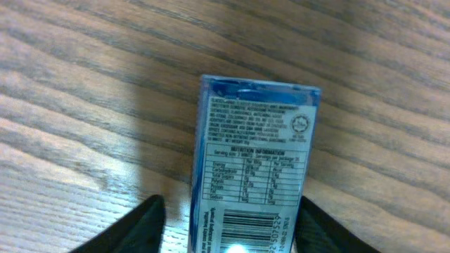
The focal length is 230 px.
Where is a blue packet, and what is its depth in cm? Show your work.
Location: (256, 118)
Edge pixels: (194, 163), (305, 174)
Size in pixels = √((305 − 194)² + (174 − 163)²) = 112 px
Real size ≈ 3.8 cm
Distance from the camera = focal length × real size ÷ size in pixels = 230 × 3.8 ÷ 112 = 7.8 cm
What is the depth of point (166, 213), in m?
0.10
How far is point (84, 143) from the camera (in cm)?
9.6
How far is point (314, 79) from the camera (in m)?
0.10
